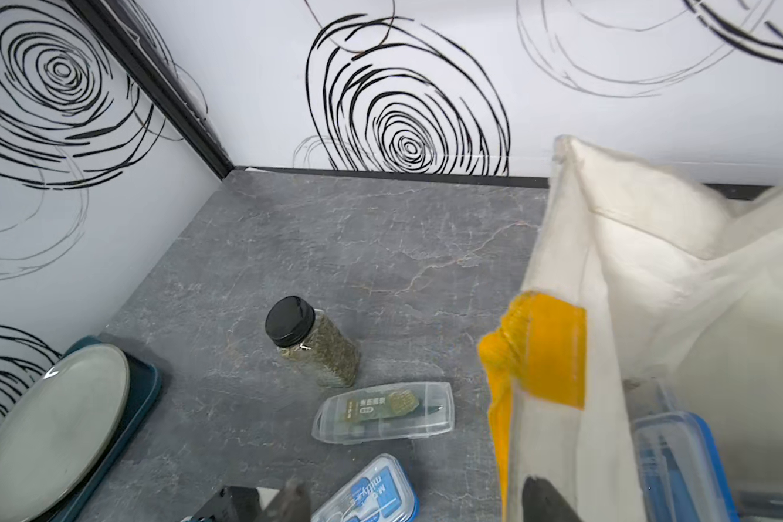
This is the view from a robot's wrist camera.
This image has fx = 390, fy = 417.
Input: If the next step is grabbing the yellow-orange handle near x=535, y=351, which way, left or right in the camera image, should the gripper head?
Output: right
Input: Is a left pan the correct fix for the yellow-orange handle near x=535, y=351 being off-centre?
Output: no
